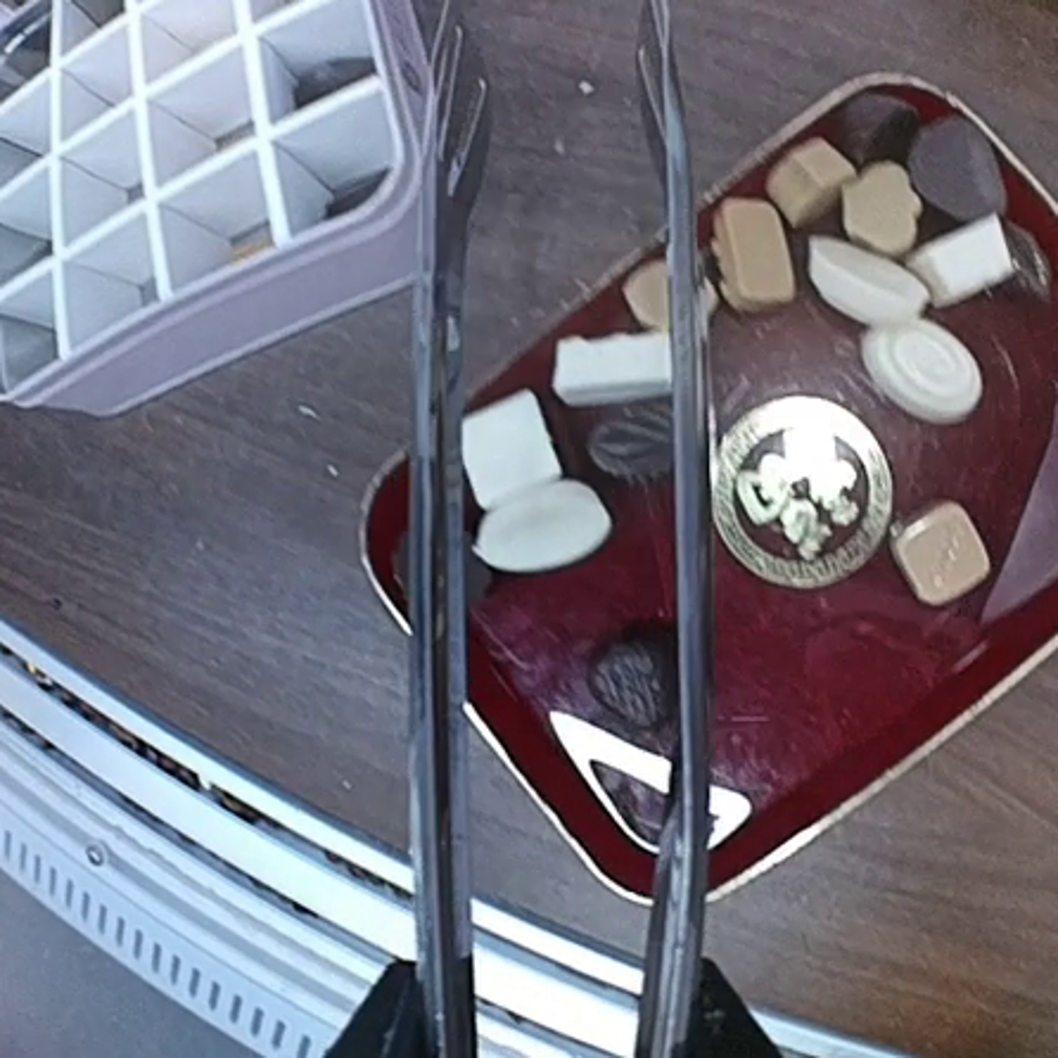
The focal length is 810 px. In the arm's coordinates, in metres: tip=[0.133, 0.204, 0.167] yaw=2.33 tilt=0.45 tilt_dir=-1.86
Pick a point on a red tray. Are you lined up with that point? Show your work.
Red tray: at (840, 682)
Spot straight below the gripper: (666, 734)
Error right in the image ≈ 0.053 m
Error up in the image ≈ 0.013 m
Image right, in the arm's axes = (cos(yaw), sin(yaw)) = (cos(2.33), sin(2.33)) = (-0.688, 0.725)
Image up, in the arm's axes = (-sin(yaw), cos(yaw)) = (-0.725, -0.688)
Move = error right × image right + error up × image up = 0.053 × (-0.688, 0.725) + 0.013 × (-0.725, -0.688) = (-0.046, 0.029) m
Goal = tip + move = (0.133, 0.204) + (-0.046, 0.029) = (0.087, 0.233) m
Length of the move = √((-0.046)² + 0.029²) = 0.054 m
Lined up (within 0.02 m)? 0.054 ≥ 0.02, so no
